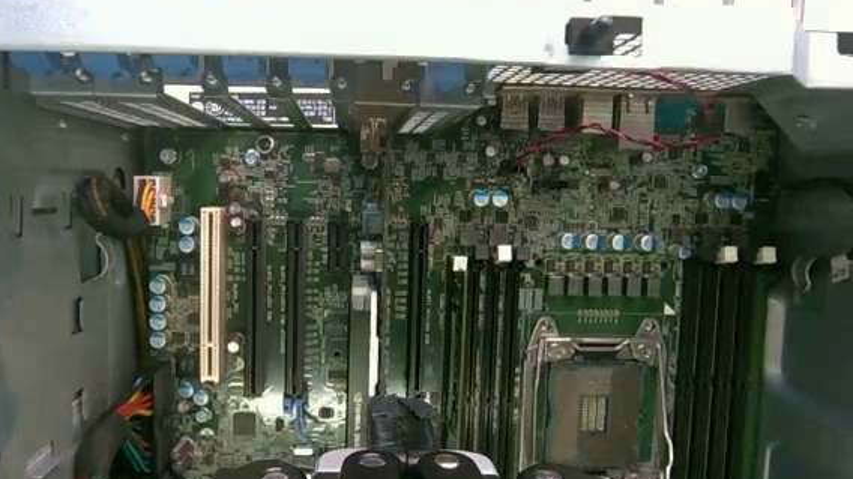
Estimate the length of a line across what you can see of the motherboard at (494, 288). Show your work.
Actual size: about 27.2 cm
Opposite edges: (150, 277), (682, 294)
Apparent size = sqrt((682 - 150)^2 + (294 - 277)^2) = 532 px
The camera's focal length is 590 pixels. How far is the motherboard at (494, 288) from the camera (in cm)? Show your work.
Distance = focal length * actual size / apparent size = 590 * 27.2 / 532 = 30.2 cm
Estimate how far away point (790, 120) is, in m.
0.25
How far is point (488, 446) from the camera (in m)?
0.31
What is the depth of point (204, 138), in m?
0.29
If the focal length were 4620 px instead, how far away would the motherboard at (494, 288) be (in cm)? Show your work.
Distance = focal length * actual size / apparent size = 4620 * 27.2 / 532 = 236.2 cm
